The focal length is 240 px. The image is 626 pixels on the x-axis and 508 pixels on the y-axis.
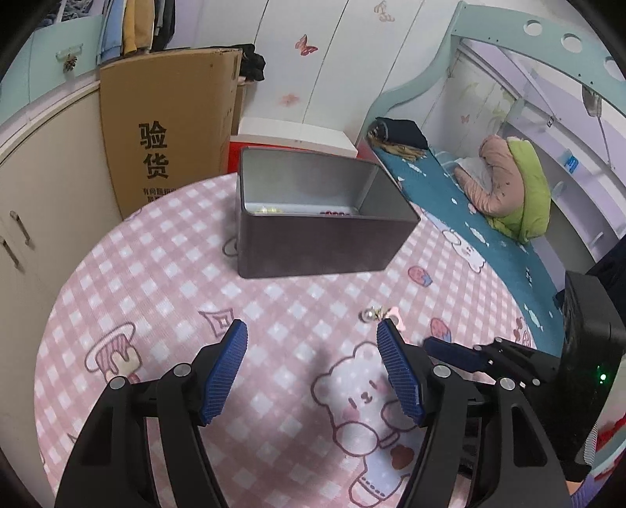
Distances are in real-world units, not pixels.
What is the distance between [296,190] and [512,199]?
139.7 centimetres

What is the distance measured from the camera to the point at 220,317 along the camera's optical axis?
0.165 m

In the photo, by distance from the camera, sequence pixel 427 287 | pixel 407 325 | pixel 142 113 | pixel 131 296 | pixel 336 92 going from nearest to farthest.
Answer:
pixel 131 296 → pixel 407 325 → pixel 427 287 → pixel 142 113 → pixel 336 92

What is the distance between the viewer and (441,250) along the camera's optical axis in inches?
11.59

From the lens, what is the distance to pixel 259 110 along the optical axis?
4.023ft

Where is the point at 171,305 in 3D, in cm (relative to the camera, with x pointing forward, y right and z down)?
(15.8, -10.8, 3.3)

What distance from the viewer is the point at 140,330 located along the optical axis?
0.452 ft

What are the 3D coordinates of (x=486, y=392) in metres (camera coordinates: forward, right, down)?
(0.065, 0.066, 0.050)

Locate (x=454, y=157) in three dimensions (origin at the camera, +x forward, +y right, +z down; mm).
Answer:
(1462, 1042, -776)

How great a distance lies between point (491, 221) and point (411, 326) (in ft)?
4.521

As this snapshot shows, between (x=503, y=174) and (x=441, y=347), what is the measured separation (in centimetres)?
144.3

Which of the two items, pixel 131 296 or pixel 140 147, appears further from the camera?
pixel 140 147

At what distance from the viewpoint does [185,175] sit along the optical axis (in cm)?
73.7

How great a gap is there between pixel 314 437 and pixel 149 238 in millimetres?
215

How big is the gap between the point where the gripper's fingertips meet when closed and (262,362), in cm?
5.5

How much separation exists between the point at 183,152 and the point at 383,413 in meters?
0.859

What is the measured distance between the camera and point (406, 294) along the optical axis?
0.228 meters

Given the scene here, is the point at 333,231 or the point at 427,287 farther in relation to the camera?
the point at 427,287

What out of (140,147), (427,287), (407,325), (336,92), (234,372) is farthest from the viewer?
(336,92)

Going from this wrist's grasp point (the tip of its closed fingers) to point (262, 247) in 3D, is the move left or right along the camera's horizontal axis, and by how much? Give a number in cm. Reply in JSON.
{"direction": "left", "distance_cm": 3.6}

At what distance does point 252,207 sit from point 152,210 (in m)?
0.110

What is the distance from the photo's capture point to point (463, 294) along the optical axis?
0.827ft

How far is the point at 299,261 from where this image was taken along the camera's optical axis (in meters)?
0.190

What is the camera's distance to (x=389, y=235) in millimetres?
193

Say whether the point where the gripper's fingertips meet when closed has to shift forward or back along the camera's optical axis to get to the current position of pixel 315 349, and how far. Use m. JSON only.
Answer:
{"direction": "forward", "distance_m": 0.039}

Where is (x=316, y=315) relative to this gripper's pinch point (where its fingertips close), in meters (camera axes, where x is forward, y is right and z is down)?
(0.058, 0.002, 0.008)

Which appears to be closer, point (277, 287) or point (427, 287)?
point (277, 287)
